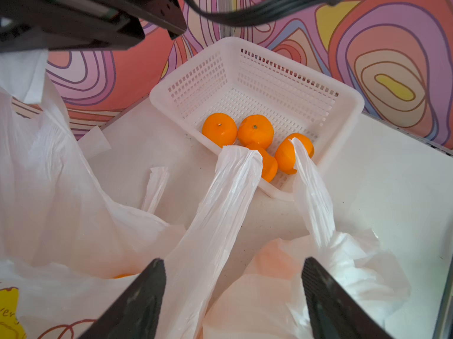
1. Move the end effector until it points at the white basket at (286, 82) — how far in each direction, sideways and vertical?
12.2 centimeters right; 3.0 centimeters up
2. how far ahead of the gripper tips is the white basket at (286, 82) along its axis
41.0 centimeters
